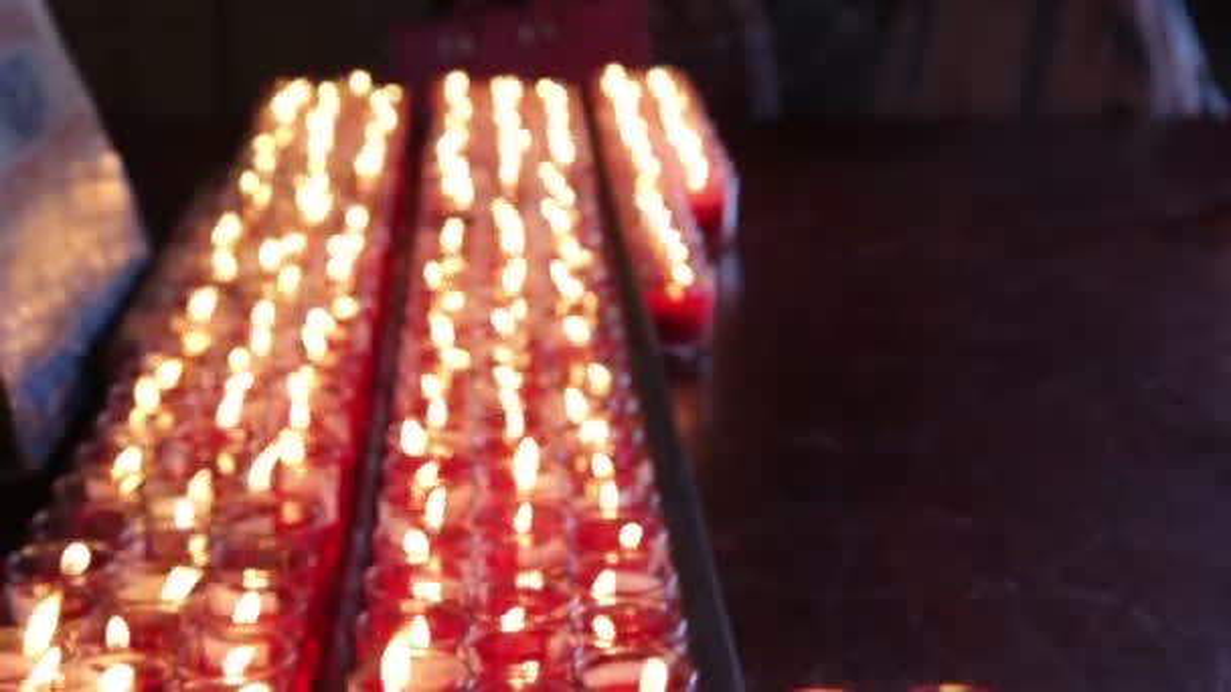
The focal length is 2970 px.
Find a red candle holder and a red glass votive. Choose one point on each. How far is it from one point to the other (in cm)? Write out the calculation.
Red candle holder: pixel (630, 626), depth ≈ 147.1 cm
Red glass votive: pixel (248, 601), depth ≈ 148.1 cm
Difference in the image plane ≈ 19.1 cm
Depth difference = 148.1 − 147.1 = 1.0 cm
Straight-line distance = √(difference in the image plane² + depth difference²) = √(19.1² + 1.0²) = 19.1 cm
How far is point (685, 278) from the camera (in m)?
2.181
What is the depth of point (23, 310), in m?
1.882
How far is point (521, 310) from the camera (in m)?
1.963
